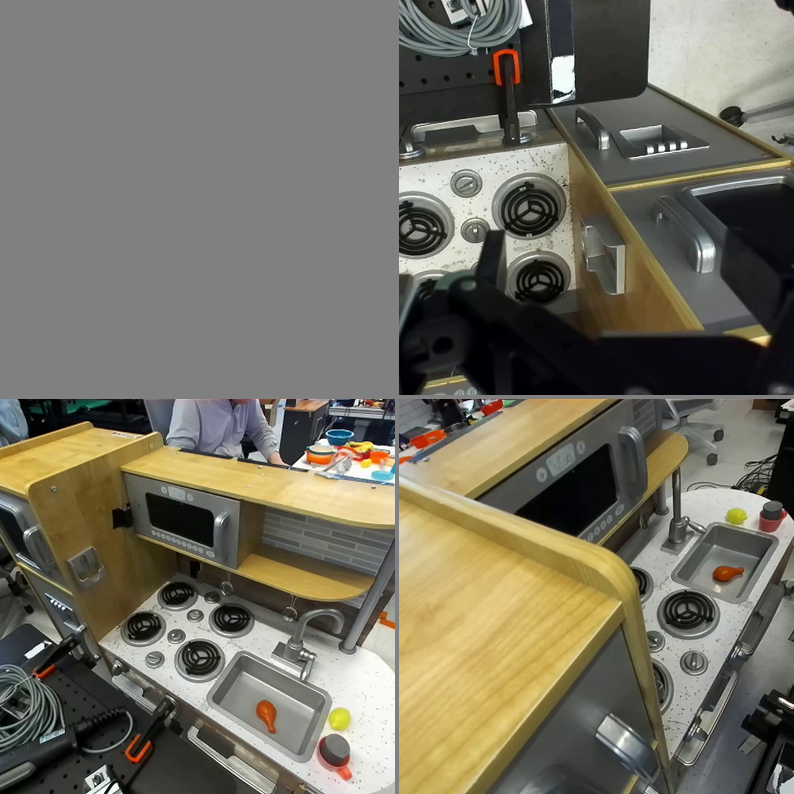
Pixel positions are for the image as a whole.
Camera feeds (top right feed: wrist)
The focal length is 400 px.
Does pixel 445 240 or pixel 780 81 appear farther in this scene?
pixel 780 81

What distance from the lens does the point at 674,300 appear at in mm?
360

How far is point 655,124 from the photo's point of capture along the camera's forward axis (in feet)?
2.457

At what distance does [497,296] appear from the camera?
10.4 centimetres

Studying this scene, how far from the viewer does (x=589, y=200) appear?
60.2 centimetres

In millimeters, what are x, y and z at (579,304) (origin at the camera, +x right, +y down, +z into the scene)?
(-36, 223, 838)

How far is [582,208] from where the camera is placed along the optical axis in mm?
652

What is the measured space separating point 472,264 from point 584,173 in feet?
0.989

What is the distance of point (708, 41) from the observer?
4.163 ft

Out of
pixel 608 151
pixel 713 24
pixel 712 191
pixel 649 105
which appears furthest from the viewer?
pixel 713 24

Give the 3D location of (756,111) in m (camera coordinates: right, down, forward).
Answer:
(0.524, -0.286, 1.413)

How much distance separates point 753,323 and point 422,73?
1.349 ft

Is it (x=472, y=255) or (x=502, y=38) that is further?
(x=472, y=255)

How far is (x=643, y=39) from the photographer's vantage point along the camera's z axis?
19.35 inches

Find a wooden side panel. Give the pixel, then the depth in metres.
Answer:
(645, 298), 0.429 metres

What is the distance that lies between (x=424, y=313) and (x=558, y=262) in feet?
2.287

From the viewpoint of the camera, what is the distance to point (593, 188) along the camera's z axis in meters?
0.563

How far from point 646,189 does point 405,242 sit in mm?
435
